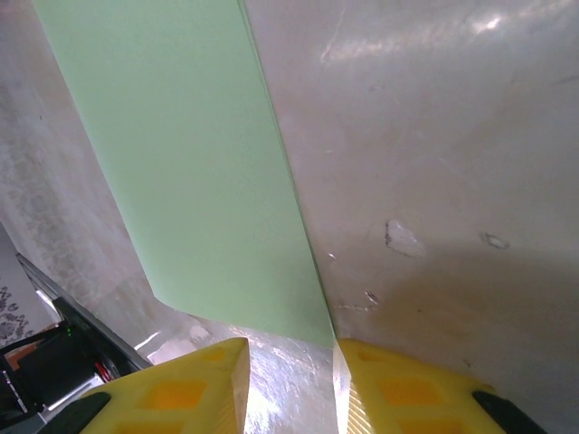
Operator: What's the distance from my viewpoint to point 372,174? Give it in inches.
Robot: 2.6 inches.
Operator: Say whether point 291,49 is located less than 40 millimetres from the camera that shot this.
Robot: No.
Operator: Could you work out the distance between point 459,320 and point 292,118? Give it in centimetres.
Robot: 5.1 centimetres.
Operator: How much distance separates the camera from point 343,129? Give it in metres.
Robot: 0.065 metres.
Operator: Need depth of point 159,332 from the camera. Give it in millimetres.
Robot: 210 millimetres.
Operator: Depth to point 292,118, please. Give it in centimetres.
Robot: 7.2 centimetres.
